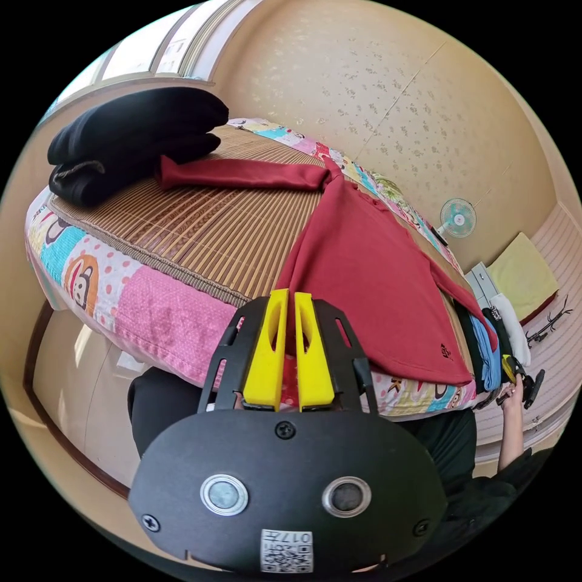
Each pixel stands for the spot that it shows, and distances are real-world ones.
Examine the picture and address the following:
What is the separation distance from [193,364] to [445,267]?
4.346ft

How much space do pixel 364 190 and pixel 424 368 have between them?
906 mm

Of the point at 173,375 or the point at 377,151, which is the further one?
the point at 377,151

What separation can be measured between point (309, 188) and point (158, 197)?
1.227 feet

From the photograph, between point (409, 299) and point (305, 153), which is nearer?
point (409, 299)

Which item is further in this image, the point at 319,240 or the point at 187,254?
the point at 319,240

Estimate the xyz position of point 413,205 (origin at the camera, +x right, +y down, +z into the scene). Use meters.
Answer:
(1.336, -1.016, 1.490)

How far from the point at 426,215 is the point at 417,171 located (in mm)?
545

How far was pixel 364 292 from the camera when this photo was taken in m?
0.271

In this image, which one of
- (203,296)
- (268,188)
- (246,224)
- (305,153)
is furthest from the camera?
(305,153)

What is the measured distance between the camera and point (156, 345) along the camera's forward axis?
13.9cm

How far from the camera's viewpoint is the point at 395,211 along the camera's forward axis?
932mm

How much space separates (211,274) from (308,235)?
169mm

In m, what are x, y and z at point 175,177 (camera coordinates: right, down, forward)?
(-0.206, -0.205, 0.210)

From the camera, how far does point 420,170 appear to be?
1.176m

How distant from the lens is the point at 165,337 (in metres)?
0.141

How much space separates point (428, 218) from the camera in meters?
1.529

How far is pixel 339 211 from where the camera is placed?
1.239 feet

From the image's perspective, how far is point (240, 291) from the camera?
0.629ft

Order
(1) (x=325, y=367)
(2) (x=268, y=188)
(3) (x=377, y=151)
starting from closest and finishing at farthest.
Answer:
(1) (x=325, y=367), (2) (x=268, y=188), (3) (x=377, y=151)

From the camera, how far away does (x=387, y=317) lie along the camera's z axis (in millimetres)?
264

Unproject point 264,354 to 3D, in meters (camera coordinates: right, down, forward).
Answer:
(-0.014, 0.028, 0.078)

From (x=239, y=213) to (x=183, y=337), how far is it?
22.1 cm
